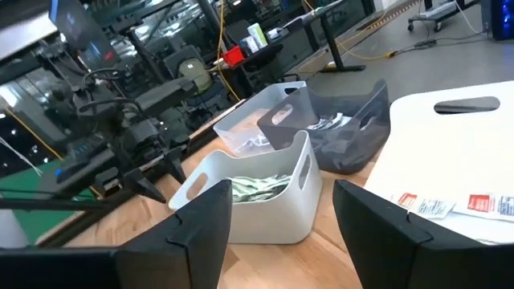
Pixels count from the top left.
From the lens, the grey bin seen at x=347, y=144 is about 35.7 centimeters away.
Compared with the fingertips, the grey bin seen at x=347, y=144 sits off to the side by 10.7 centimeters right.
